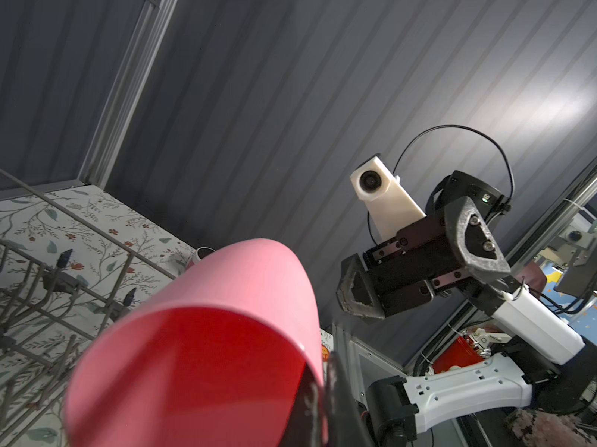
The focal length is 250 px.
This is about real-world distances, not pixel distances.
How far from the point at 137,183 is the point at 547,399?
922 mm

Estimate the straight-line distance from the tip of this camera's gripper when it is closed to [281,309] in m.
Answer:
0.03

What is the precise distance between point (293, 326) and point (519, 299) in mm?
373

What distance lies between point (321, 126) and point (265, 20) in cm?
23.3

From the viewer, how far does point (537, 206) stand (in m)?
0.59

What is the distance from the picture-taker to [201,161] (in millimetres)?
650

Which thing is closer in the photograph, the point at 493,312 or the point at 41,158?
the point at 493,312

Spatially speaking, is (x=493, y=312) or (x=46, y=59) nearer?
(x=493, y=312)

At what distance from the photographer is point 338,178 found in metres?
0.62

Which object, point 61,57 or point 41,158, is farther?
point 41,158

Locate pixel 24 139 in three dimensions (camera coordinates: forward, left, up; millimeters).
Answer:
(504, 491, 143)

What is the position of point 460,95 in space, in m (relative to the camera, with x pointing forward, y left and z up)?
(0.538, -0.372, 0.273)

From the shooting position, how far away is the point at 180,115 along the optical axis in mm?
624

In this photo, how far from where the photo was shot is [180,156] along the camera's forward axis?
65.4cm

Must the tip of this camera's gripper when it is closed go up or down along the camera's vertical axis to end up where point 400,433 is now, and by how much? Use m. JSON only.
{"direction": "down", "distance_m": 0.250}

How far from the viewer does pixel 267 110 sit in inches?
23.50

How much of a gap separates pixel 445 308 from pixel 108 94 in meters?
0.99

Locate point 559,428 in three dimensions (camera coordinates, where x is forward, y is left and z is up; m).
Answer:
(1.831, -2.119, -1.564)

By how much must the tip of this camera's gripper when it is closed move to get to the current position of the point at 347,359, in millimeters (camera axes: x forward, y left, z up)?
(557, -122, -285)

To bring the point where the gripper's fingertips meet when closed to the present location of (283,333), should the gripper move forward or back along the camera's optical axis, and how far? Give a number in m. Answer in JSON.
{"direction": "back", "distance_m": 0.022}

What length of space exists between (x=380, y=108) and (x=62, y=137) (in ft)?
2.23

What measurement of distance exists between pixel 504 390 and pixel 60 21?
88.7 cm

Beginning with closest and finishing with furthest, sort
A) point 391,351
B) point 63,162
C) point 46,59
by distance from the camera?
point 46,59, point 63,162, point 391,351

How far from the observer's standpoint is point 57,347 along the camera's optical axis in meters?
0.35

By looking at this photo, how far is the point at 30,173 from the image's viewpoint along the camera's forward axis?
553 millimetres

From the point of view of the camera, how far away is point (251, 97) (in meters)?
0.59

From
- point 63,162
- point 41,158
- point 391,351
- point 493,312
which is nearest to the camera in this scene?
point 493,312
